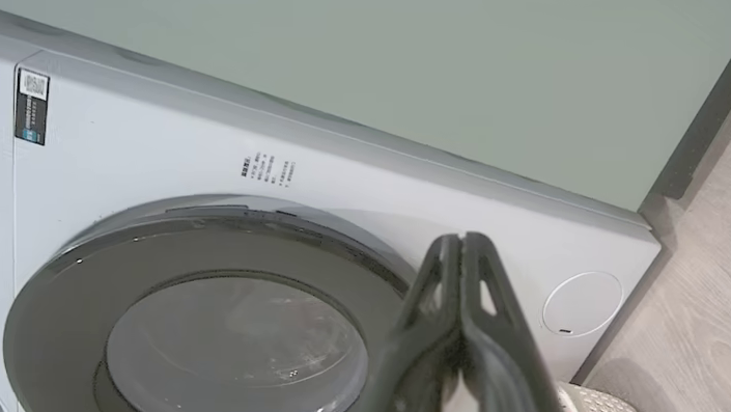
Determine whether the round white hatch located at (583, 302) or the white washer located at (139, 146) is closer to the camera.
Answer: white washer
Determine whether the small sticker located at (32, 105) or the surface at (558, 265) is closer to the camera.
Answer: small sticker located at (32, 105)
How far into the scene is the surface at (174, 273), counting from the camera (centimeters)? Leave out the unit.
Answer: 58.5
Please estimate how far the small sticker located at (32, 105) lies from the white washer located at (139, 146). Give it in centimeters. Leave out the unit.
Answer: 9.4
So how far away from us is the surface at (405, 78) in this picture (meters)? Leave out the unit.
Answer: 0.519
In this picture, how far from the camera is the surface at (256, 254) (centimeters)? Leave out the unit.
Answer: 56.9
